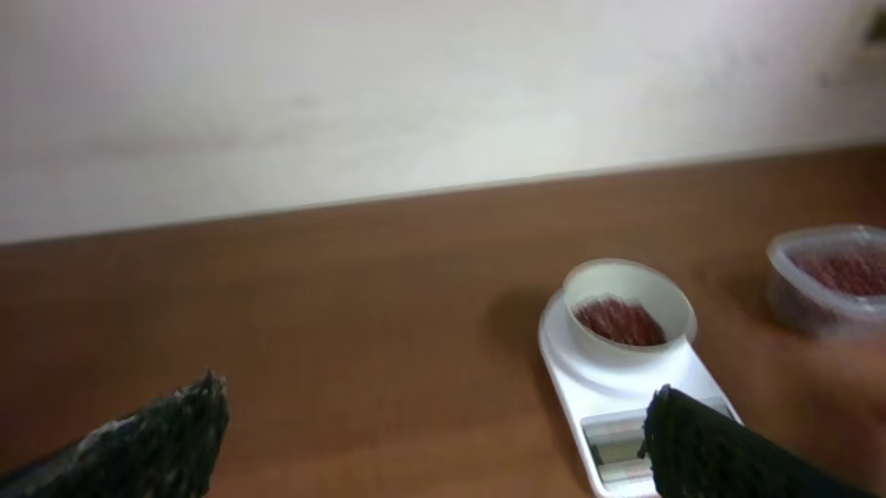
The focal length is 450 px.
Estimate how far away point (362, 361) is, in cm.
48.8
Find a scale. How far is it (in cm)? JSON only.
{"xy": [604, 388], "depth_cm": 42.3}
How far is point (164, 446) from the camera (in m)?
0.075
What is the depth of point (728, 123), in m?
0.794
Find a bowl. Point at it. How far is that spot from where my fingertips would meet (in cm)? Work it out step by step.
Where the fingertips would meet: at (439, 409), depth ≈ 9.5 cm
Bowl: at (604, 278), depth ≈ 48.1 cm
Ahead = object depth - fingertip depth = 48.1 - 9.5 = 38.6 cm
Right of the fingertips ≈ 17.3 cm
Down from the fingertips ≈ -0.3 cm
Total distance = sqrt(ahead^2 + right^2 + down^2) = sqrt(38.6^2 + 17.3^2 + (-0.3)^2) = 42.3 cm
